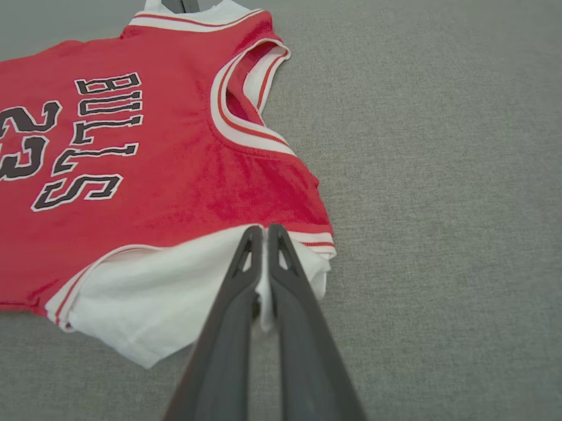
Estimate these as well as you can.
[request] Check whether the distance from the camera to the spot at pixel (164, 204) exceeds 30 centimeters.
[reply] Nope.
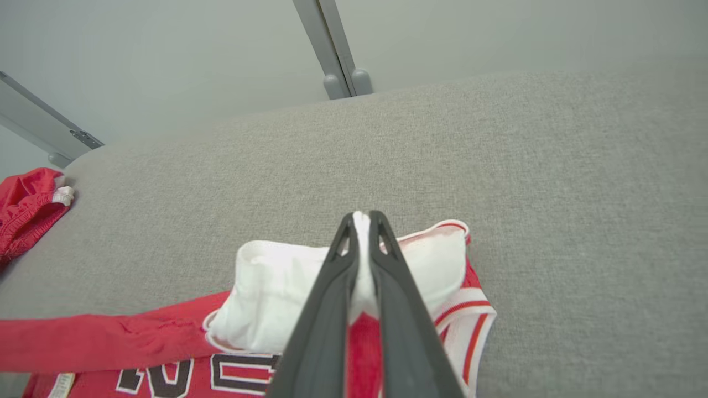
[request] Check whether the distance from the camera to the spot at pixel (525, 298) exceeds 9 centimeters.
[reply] Yep.
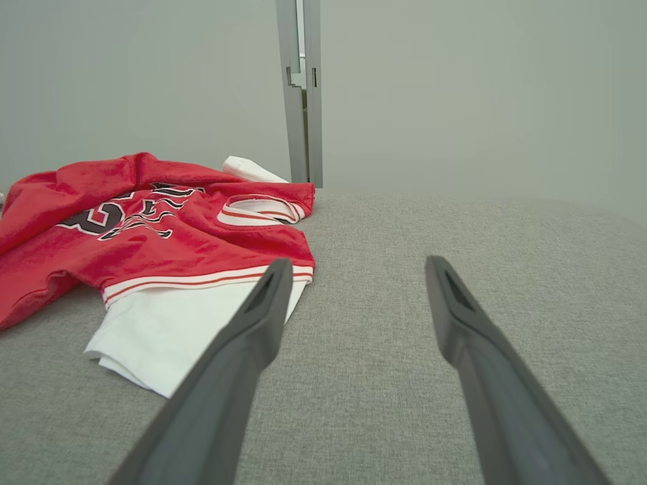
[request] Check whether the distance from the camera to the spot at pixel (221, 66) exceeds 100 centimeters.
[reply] Nope.
